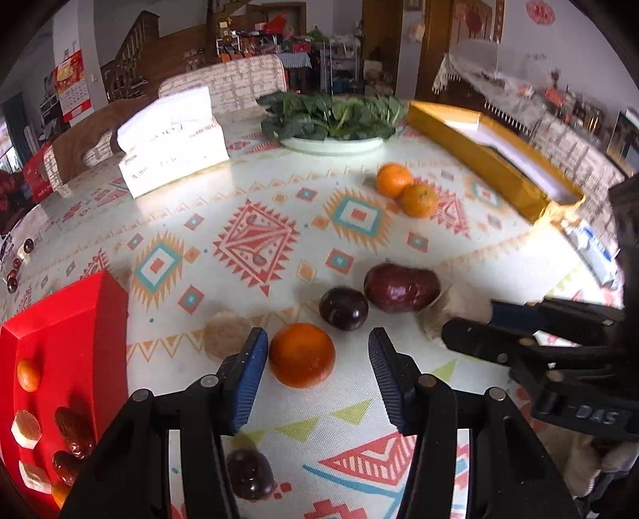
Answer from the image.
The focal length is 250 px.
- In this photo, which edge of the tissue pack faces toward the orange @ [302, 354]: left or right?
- Right.
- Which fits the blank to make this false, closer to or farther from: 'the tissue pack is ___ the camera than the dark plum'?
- Closer to.
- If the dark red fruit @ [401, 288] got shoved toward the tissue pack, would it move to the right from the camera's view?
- No.
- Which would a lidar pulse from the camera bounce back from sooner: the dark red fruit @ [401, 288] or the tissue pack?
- The dark red fruit.
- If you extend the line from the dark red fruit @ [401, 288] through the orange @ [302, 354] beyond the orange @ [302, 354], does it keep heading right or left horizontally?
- Left.
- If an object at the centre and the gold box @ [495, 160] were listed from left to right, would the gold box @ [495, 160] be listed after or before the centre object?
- After.
